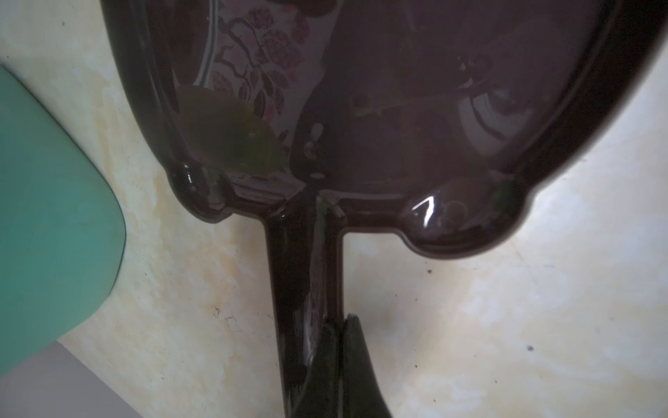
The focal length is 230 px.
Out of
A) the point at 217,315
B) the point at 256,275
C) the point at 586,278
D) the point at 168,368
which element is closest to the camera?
the point at 586,278

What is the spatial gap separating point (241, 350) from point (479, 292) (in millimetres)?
167

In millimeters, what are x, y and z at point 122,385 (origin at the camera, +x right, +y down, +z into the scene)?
(-282, 228, 306)

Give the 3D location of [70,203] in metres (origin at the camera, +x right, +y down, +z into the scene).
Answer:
(-0.170, 0.002, 0.148)

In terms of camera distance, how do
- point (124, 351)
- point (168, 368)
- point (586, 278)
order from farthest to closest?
1. point (124, 351)
2. point (168, 368)
3. point (586, 278)

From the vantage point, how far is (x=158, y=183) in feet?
0.488

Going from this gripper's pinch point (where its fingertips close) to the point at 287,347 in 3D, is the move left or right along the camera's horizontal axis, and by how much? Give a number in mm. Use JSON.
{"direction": "left", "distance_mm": 20}

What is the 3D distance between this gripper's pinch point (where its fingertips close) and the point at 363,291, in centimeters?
2.7

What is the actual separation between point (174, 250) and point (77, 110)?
4.23 inches

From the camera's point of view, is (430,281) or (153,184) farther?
(153,184)

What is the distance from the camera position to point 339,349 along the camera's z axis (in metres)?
0.080

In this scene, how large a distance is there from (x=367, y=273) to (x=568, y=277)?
0.074m

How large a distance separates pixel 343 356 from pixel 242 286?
0.097m

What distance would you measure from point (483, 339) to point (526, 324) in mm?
18

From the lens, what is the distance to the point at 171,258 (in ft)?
0.559

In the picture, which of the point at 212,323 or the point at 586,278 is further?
the point at 212,323

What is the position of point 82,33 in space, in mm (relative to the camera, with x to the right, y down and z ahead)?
(-145, -88, 132)

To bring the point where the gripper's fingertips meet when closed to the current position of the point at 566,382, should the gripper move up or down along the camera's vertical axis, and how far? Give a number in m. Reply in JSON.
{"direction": "down", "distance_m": 0.018}

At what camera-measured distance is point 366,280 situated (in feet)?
0.371

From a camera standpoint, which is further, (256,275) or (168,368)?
(168,368)

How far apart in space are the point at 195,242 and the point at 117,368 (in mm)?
289

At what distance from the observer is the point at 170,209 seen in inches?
5.99

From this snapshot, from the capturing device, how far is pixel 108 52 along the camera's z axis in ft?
0.421

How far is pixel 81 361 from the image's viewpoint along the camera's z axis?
34.4 cm

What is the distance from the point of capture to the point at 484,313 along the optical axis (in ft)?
0.318

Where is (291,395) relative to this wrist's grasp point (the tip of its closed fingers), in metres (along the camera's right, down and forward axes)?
(-0.019, 0.028, 0.007)

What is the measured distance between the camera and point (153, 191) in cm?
15.3
